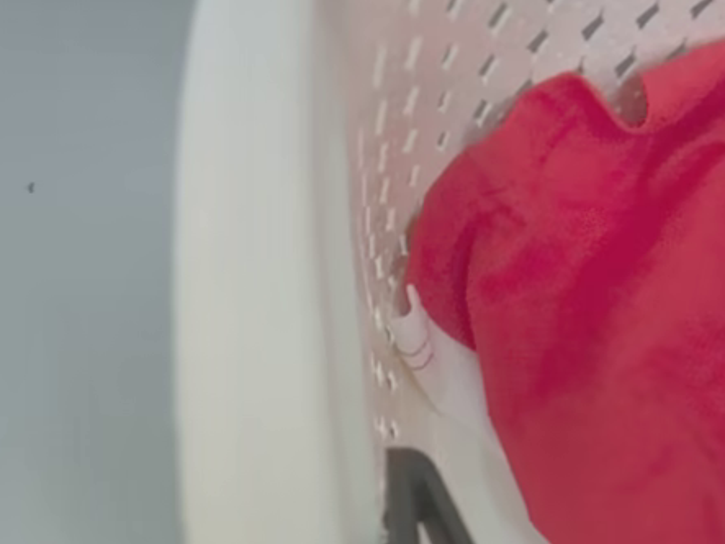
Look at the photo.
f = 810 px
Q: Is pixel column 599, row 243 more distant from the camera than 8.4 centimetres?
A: yep
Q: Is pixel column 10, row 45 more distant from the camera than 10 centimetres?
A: yep
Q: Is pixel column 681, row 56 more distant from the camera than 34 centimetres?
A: nope
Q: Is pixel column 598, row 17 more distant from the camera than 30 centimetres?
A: nope
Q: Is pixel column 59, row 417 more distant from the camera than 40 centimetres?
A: nope
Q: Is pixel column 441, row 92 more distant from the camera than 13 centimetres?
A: yep
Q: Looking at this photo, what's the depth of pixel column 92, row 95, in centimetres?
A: About 22 centimetres from the camera.
